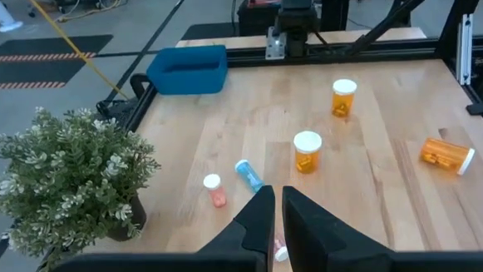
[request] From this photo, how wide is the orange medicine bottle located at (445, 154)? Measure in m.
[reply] 0.042 m
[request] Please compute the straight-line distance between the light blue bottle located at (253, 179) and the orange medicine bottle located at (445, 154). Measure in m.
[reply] 0.319 m
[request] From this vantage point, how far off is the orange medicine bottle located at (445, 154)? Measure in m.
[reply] 0.438 m
